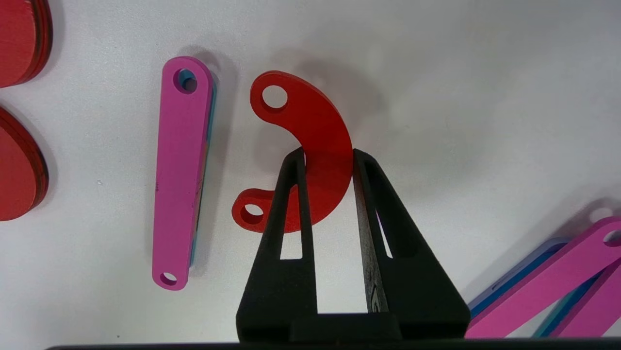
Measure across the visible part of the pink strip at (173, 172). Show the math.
Actual size ≈ 2.1 cm
Opposite edges: (156, 171), (202, 175)
Apparent size = sqrt((202 - 156)^2 + (175 - 171)^2) = 46 px
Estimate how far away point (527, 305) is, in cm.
15.7
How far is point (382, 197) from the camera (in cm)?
10.4
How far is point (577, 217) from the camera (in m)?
0.146
